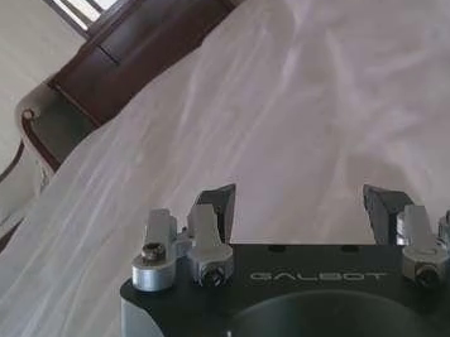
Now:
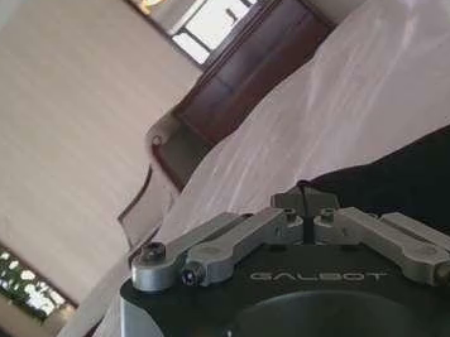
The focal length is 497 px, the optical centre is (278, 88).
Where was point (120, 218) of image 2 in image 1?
out of view
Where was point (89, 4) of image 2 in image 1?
out of view
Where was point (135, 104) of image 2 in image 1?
[6, 69]
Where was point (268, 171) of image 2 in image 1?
[125, 206]
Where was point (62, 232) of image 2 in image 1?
out of view
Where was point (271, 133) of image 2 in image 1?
[138, 147]
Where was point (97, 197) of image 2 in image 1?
out of view
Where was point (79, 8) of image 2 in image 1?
out of view
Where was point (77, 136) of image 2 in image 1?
out of view
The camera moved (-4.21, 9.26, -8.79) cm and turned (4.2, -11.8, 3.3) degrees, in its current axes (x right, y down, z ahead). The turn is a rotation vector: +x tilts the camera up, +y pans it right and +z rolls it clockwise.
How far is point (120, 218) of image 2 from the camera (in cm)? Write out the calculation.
In image 1: out of view, so can't triangulate
Depth by eye ~ 383.3 cm
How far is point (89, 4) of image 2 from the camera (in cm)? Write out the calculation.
In image 1: out of view, so can't triangulate
Depth by eye ~ 355.5 cm
